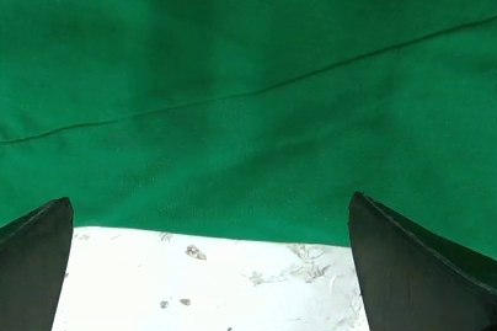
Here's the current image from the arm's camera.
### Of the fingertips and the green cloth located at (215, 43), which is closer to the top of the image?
the green cloth located at (215, 43)

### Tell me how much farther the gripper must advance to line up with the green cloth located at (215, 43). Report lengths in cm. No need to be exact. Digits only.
6

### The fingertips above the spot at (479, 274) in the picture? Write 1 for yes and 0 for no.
1

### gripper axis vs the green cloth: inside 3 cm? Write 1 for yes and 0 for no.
1

